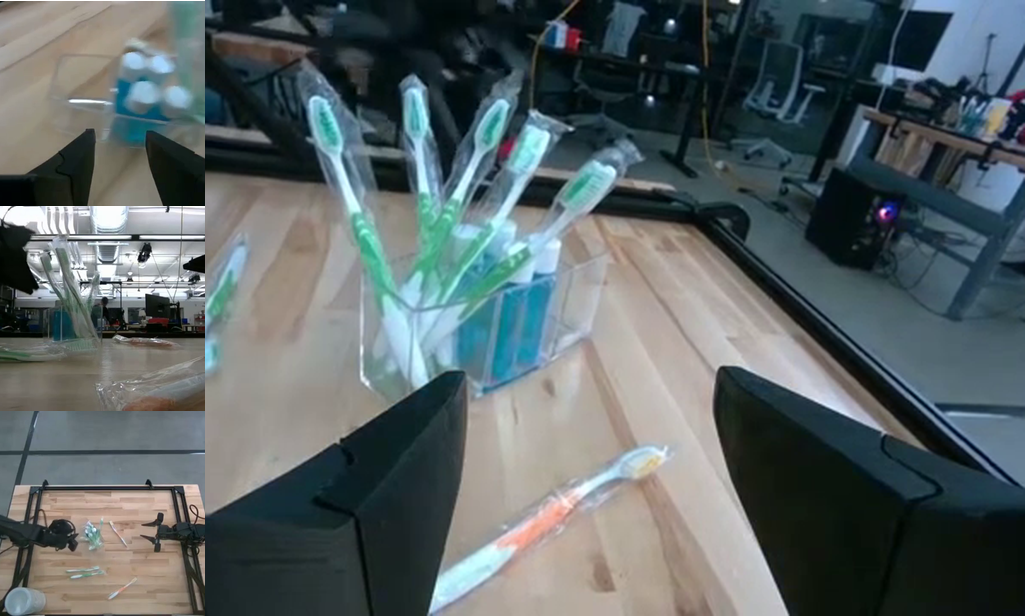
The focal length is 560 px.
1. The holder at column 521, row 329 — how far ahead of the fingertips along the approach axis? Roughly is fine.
23cm
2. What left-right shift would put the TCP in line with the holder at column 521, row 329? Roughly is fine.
left 3cm
